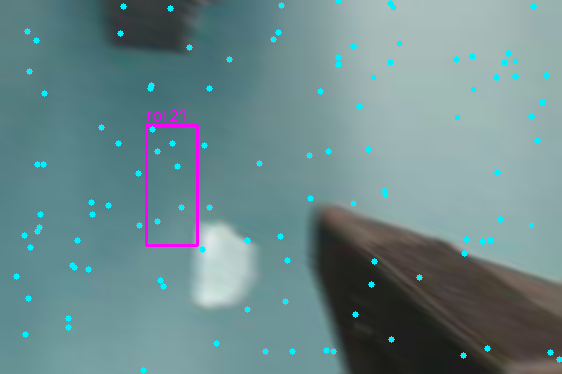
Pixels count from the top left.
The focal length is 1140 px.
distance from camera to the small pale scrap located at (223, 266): 24.4 cm
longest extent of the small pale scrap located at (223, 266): 1.9 cm
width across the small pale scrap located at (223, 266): 1.3 cm
